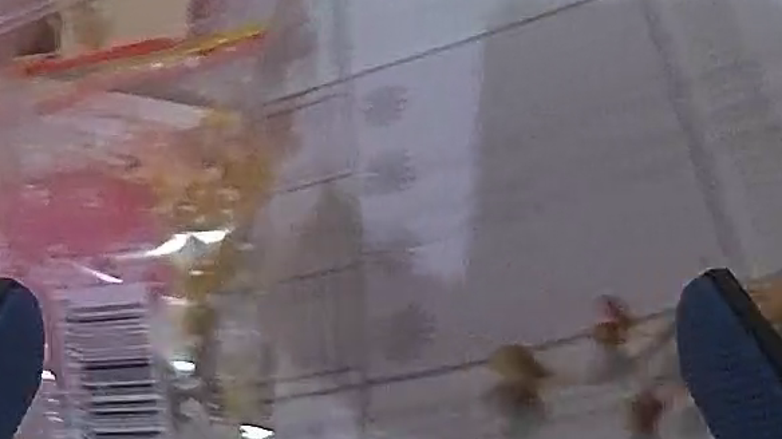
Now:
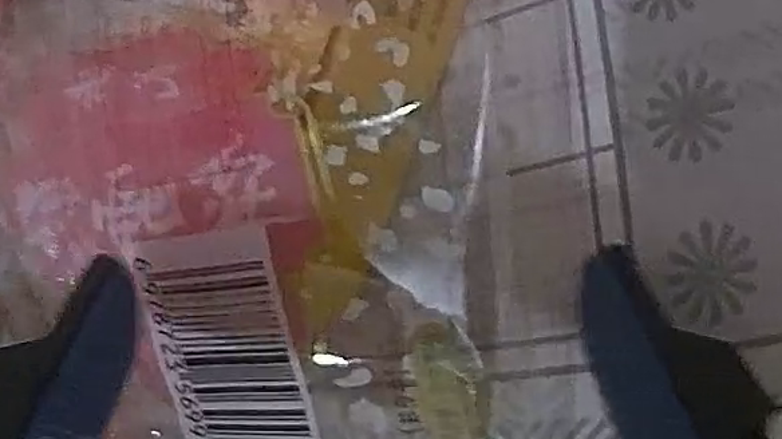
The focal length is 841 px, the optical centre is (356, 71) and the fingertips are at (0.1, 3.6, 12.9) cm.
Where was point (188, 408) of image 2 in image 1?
[79, 401]
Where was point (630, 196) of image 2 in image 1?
[361, 293]
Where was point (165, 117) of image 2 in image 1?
[85, 217]
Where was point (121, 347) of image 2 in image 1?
[27, 365]
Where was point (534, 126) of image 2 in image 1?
[305, 253]
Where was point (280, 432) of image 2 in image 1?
[139, 414]
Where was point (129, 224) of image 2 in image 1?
[56, 279]
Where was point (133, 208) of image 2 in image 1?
[59, 269]
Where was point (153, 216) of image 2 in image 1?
[72, 275]
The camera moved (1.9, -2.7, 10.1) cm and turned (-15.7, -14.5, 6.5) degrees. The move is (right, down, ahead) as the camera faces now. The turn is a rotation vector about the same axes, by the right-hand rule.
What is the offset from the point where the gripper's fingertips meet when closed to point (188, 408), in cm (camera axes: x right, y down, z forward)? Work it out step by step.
Match in image 1: (79, 401)
Lens distortion: too large to triangulate
Depth ≈ 14.8 cm
Right of the camera ≈ -3.2 cm
Down from the camera ≈ 6.4 cm
Offset = (right, down, depth) − fingertips = (-3.2, 6.4, 14.8) − (0.1, 3.6, 12.9) = (-3.3, 2.8, 1.9) cm
Would closing now pinch that exact spot? no
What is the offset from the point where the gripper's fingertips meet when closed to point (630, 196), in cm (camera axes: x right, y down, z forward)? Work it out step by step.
Match in image 1: (361, 293)
Lens distortion: small
Corrected for the turn = (361, 293) rotated by (15.7, 14.5, -6.5) degrees = (588, 46)
Shift in y = 46 − 196 = -150 px
Pixels from centre = 46 − 71 = -25 px
Depth = (focal length × move down − pixels from centre × move ahead) ÷ shift = (841 × (-2.7) − (-25) × 10.1) ÷ (-150) = (-2270.7 − (-252.5)) ÷ (-150) = -2018.2 ÷ (-150) = 13.5 cm
Right of the camera ≈ 4.6 cm
Down from the camera ≈ 2.1 cm
Offset = (right, down, depth) − fingertips = (4.6, 2.1, 13.5) − (0.1, 3.6, 12.9) = (4.5, -1.5, 0.6) cm
Would closing now pinch that exact spot? maybe
